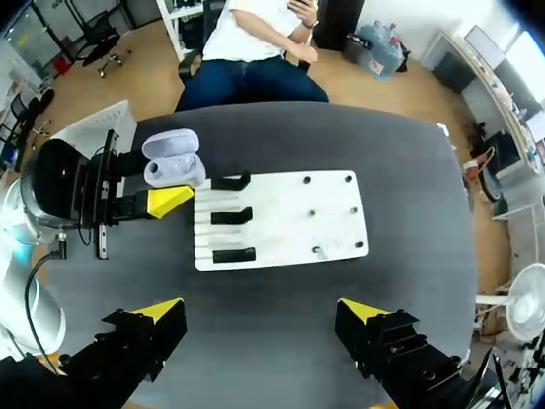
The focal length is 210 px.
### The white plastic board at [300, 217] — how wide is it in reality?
15.6 cm

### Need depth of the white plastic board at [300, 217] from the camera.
34.7 cm

